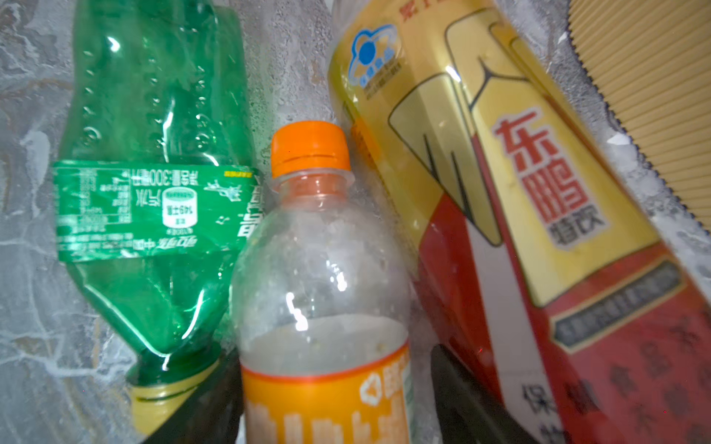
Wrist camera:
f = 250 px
How far must the arm move sideways so the gripper is aligned with the bottle at (156, 188) (cm)? Round it. Use a full sentence.
=> The left-right offset of the bottle at (156, 188) with respect to the end effector is 6 centimeters left.
on the wrist cam picture how far up or down is the bottle at (156, 188) from where the fingers aim
(Unit: cm) Round it. Use a full sentence.
=> The gripper's vertical error to the bottle at (156, 188), expressed in its own frame, is 6 centimeters up.
How far away along the pointing direction is the bottle at (156, 188) from the gripper fingertips (cm)? Round it. Use a full sentence.
=> Along the gripper's pointing direction, the bottle at (156, 188) lies ahead of the fingertips by 2 centimeters.
